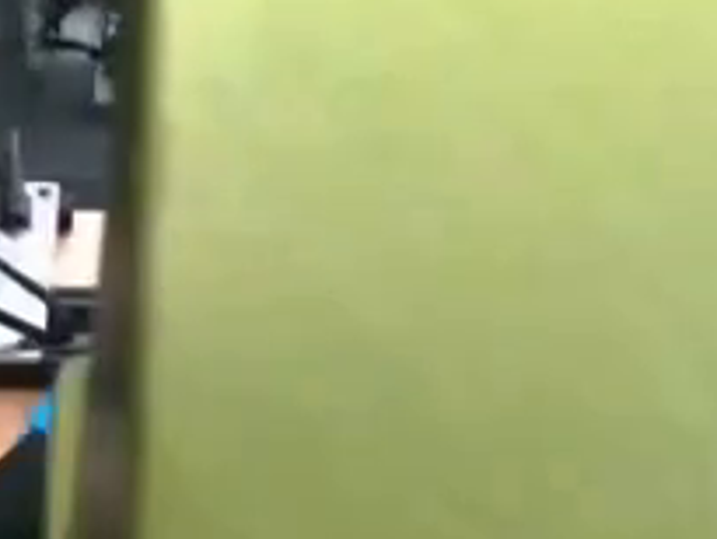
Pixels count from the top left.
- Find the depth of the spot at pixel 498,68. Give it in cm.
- 3.9cm
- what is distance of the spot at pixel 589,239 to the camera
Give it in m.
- 0.037m
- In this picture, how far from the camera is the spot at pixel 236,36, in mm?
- 38mm
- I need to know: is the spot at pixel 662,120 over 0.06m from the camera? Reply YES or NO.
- NO
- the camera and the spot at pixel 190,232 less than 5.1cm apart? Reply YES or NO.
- YES
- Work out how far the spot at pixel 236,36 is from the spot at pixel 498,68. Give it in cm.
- 0.9cm
